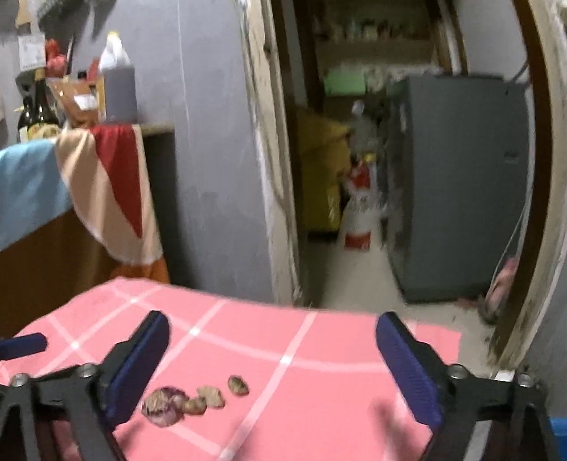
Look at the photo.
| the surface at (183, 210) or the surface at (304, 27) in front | The surface at (183, 210). |
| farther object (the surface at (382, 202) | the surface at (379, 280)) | The surface at (382, 202). |
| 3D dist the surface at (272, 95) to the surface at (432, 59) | 1.5 metres. |
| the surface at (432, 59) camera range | 1.3 metres. |
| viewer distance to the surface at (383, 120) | 1.2 metres. |
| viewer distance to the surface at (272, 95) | 0.5 metres. |
